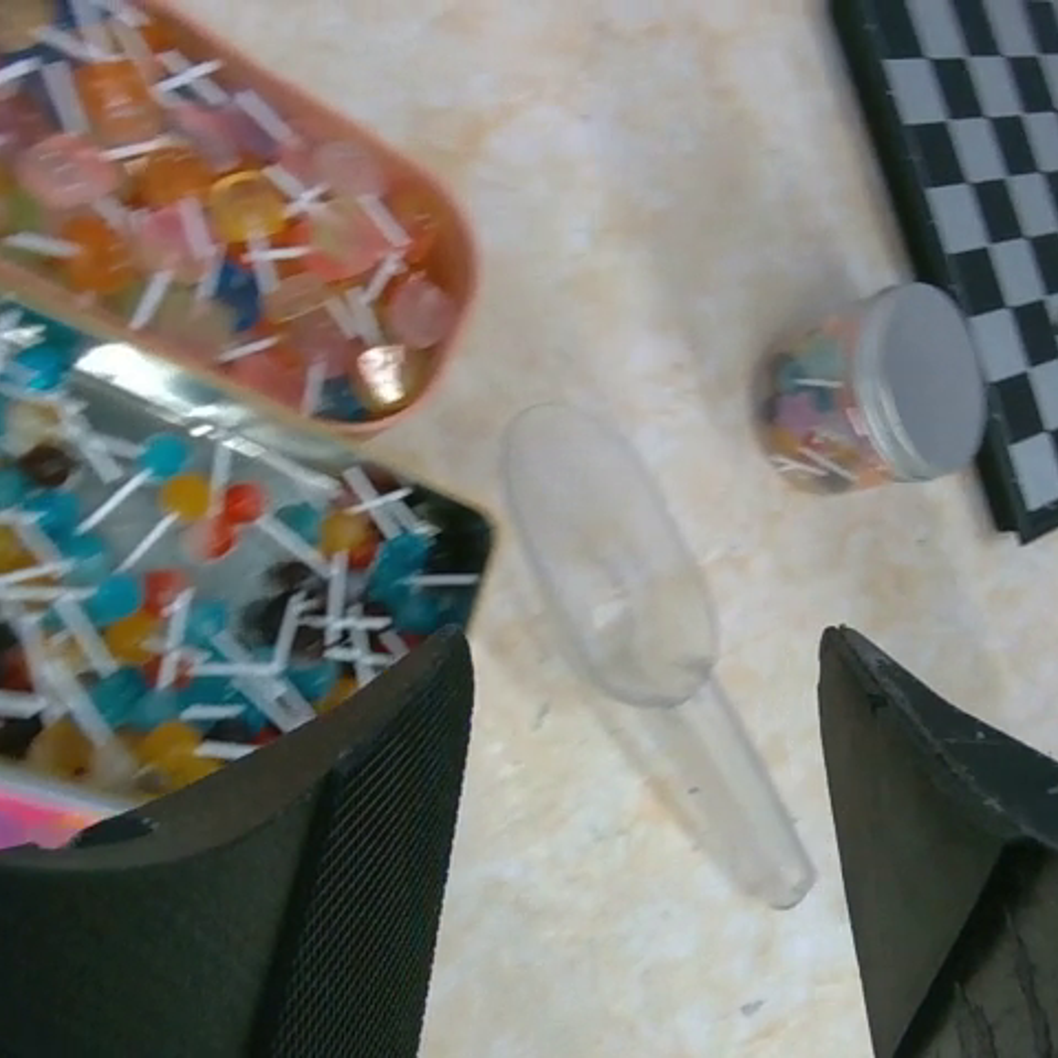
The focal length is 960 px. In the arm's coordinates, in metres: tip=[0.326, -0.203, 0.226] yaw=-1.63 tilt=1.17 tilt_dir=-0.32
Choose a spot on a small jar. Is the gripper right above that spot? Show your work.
Small jar: pixel (867, 384)
Where the gripper would land: (328, 707)
Gap right in the image ≈ 0.188 m
Gap up in the image ≈ 0.130 m
Image right, in the arm's axes = (cos(yaw), sin(yaw)) = (cos(-1.63), sin(-1.63)) = (-0.059, -0.998)
Image up, in the arm's axes = (-sin(yaw), cos(yaw)) = (0.998, -0.059)
Move = gap right × image right + gap up × image up = 0.188 × (-0.059, -0.998) + 0.130 × (0.998, -0.059) = (0.119, -0.195) m
Goal = tip + move = (0.326, -0.203) + (0.119, -0.195) = (0.445, -0.398) m
Distance to move = √(0.119² + (-0.195)²) = 0.228 m
Lined up (within 0.02 m)? 0.228 ≥ 0.02, so no
